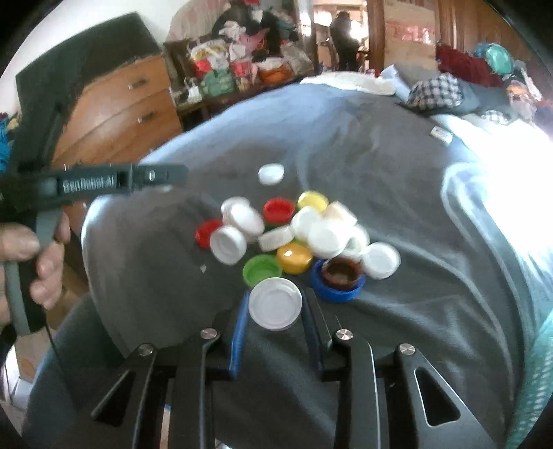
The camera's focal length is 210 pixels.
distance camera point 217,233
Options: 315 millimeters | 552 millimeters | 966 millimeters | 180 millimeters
180 millimeters
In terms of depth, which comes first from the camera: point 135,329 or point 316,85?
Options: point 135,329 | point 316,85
point 135,329
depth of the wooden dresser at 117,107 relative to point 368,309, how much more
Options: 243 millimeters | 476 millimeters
476 millimeters
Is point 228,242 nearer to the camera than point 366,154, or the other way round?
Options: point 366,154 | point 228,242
point 228,242
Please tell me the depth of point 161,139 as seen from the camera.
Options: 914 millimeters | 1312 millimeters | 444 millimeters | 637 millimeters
914 millimeters
